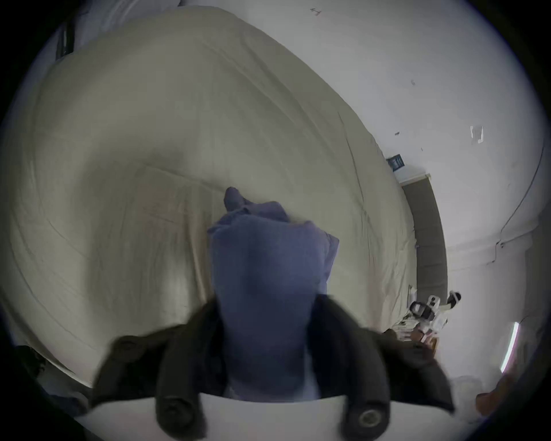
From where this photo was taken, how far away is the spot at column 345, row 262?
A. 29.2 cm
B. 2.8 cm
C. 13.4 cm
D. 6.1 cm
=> A. 29.2 cm
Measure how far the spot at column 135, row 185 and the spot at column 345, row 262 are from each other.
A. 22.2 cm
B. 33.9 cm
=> B. 33.9 cm
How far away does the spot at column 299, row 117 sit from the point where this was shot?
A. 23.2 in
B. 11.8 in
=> B. 11.8 in
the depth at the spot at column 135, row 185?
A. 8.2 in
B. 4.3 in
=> B. 4.3 in
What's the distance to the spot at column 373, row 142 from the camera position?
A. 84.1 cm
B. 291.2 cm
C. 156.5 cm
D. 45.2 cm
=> A. 84.1 cm
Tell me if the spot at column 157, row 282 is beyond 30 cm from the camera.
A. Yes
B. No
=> B. No
